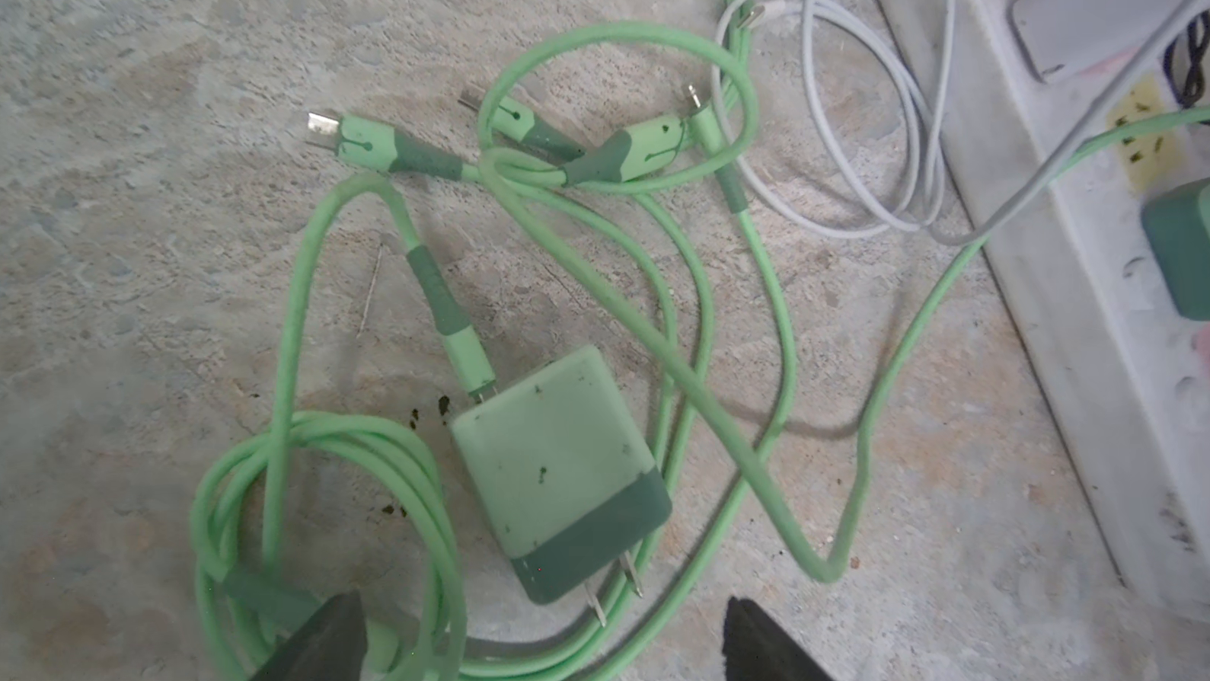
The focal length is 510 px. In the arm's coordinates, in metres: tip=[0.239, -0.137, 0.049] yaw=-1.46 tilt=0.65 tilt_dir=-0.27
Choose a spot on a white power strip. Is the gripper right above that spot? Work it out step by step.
White power strip: at (1144, 472)
Going straight down, the gripper lands at: (512, 580)
Offset right in the picture ≈ 0.224 m
Offset up in the picture ≈ 0.014 m
Picture right, in the arm's axes = (cos(yaw), sin(yaw)) = (cos(-1.46), sin(-1.46)) = (0.111, -0.994)
Picture up, in the arm's axes = (-sin(yaw), cos(yaw)) = (0.994, 0.111)
Move = offset right × picture right + offset up × picture up = 0.224 × (0.111, -0.994) + 0.014 × (0.994, 0.111) = (0.039, -0.221) m
Goal = tip + move = (0.239, -0.137) + (0.039, -0.221) = (0.278, -0.358) m
Length of the move = √(0.039² + (-0.221)²) = 0.224 m
Lined up (within 0.02 m)? 0.224 ≥ 0.02, so no
